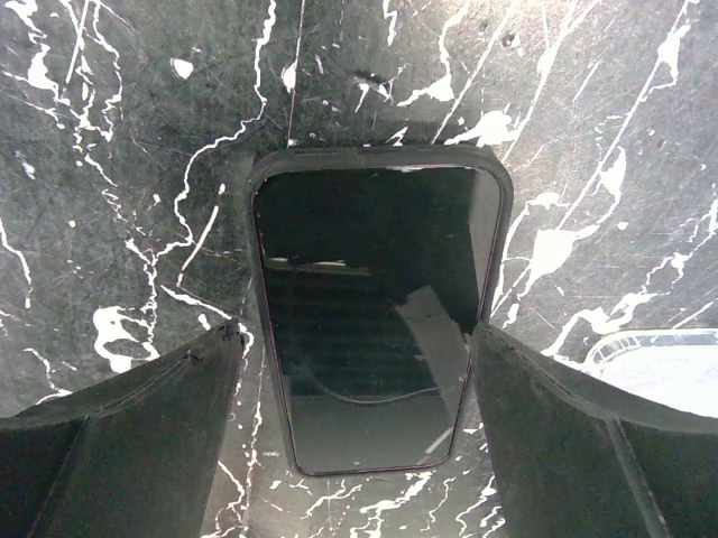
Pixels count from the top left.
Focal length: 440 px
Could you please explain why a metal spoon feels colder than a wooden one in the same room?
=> Metal conducts heat away from your hand faster than wood does.
Depth reading at the point near [381, 155]?
=> 11.8 centimetres.
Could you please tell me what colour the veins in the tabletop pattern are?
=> White
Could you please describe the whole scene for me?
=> A flat, rounded rectangular object with a glossy surface lies between two dark gripper fingers. It rests on a marble-patterned surface with irregular veins. Part of a pale item with a clear-looking rim shows at the right edge.
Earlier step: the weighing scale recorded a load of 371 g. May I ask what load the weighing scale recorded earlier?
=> 371 g
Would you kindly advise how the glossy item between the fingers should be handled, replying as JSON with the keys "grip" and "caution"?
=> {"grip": "Hold it gently by its two long sides", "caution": "Avoid pressing on or scratching the shiny face"}
